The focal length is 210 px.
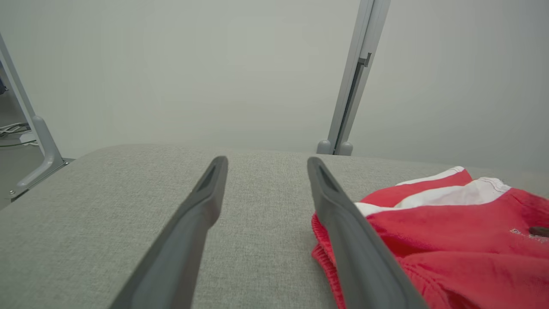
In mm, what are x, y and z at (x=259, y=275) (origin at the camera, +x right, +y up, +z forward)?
(-11, -106, 174)

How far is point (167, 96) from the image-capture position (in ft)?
2.05

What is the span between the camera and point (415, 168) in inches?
13.49

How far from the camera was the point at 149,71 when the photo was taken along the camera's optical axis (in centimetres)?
58.9

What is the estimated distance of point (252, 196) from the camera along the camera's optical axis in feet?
0.84

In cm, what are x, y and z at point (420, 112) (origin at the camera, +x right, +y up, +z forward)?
(42.8, 10.5, 60.3)

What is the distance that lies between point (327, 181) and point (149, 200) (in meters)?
0.23

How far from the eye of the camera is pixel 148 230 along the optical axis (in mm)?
208

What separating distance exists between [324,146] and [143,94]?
22.67 inches

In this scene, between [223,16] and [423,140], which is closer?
[223,16]

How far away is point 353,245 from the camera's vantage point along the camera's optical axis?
6.3 cm

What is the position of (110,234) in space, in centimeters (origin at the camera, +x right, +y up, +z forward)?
(-15.9, -8.4, 20.1)

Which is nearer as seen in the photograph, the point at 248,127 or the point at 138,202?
the point at 138,202

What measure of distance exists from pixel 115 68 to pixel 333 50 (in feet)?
1.98

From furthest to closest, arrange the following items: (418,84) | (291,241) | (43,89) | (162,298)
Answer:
(43,89), (418,84), (291,241), (162,298)

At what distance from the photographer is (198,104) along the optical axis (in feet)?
2.08

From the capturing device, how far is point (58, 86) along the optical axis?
2.058 feet

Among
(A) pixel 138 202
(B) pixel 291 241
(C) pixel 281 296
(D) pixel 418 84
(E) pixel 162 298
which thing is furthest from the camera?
(D) pixel 418 84

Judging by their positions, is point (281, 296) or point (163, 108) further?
point (163, 108)

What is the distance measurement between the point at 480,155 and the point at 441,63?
361 mm

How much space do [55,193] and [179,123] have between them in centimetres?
43.9

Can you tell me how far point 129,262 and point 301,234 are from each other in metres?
0.16

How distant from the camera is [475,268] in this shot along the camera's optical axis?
0.14 m
